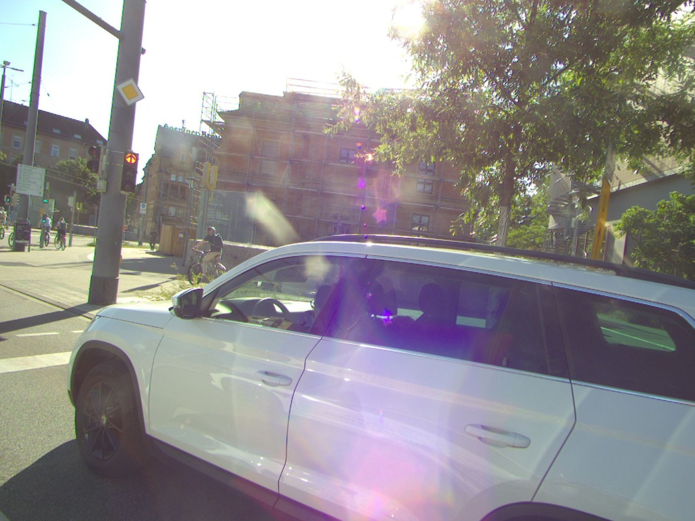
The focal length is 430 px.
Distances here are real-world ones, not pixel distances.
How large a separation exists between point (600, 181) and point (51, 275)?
1450 centimetres

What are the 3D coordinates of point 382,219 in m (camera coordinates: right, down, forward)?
(2.76, -3.03, 33.27)

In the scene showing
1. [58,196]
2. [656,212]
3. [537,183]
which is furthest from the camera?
[58,196]

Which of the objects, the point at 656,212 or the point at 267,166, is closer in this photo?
the point at 656,212

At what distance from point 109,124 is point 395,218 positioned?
23998 mm

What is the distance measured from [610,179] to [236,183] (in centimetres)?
3102

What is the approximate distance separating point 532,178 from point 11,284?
12.1 meters

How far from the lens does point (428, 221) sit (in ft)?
109

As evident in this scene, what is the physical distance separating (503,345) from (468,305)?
1393 mm

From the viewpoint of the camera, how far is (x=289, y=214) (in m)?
31.8

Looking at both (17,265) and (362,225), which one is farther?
(362,225)

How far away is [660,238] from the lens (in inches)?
758

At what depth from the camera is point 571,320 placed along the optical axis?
1.60 metres

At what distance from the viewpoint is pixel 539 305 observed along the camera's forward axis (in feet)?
5.46

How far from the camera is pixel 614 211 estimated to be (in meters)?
27.4

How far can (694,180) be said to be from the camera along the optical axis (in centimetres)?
387

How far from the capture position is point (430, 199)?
1297 inches

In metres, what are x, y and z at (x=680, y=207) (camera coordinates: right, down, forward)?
(14.83, -2.28, 18.50)

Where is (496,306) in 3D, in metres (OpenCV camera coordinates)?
(0.63, 0.19, 1.79)

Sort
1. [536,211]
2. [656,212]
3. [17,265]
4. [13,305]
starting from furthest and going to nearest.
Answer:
[656,212] → [17,265] → [13,305] → [536,211]

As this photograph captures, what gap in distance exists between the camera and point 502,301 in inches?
72.2

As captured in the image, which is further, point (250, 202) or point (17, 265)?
point (250, 202)

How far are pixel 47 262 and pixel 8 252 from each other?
4349 millimetres
